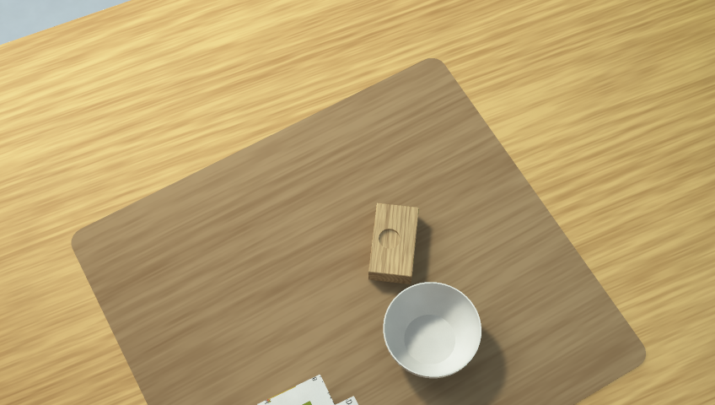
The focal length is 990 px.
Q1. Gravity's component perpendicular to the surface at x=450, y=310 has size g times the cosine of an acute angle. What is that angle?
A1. 47°

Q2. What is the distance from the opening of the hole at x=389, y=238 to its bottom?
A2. 0.3 cm

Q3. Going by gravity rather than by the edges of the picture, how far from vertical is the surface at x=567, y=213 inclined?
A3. 90°

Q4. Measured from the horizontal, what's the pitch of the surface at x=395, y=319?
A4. 53°

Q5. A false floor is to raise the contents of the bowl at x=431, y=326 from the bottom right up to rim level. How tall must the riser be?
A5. 3.3 cm

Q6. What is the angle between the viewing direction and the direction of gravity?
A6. 24°

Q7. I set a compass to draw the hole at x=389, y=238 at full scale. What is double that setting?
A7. 2.0 cm

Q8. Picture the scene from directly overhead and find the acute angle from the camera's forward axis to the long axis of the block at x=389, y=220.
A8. 7°

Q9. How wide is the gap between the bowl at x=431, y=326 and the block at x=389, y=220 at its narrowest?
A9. 1.5 cm

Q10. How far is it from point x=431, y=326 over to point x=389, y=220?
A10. 10.5 cm

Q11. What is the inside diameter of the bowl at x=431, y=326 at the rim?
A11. 8.4 cm

